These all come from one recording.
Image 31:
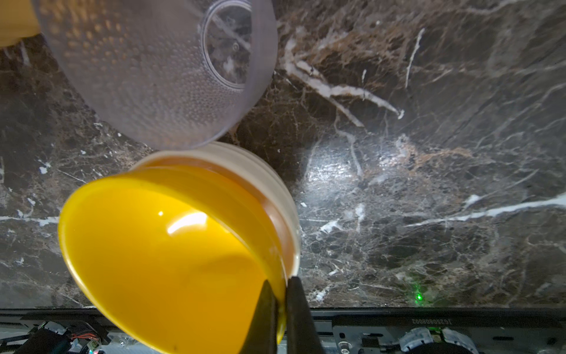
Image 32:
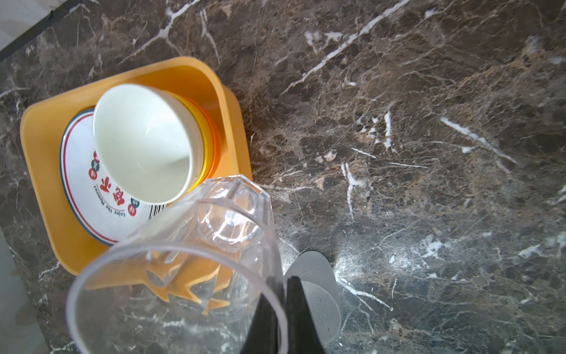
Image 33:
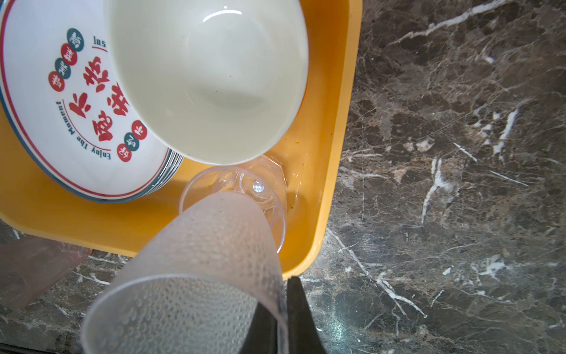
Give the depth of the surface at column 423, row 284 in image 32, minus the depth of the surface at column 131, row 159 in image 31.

7.0 centimeters

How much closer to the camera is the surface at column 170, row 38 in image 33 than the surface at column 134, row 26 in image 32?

16.8 centimeters

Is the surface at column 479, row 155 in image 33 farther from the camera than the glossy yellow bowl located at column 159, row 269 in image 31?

Yes

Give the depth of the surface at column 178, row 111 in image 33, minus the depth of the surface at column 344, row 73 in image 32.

-9.6 centimeters

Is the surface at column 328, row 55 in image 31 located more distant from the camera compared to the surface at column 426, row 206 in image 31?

No

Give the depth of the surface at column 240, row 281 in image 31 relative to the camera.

13.4 centimeters

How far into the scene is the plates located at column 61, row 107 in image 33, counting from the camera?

21.4 centimeters

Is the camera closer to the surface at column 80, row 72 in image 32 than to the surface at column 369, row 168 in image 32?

No

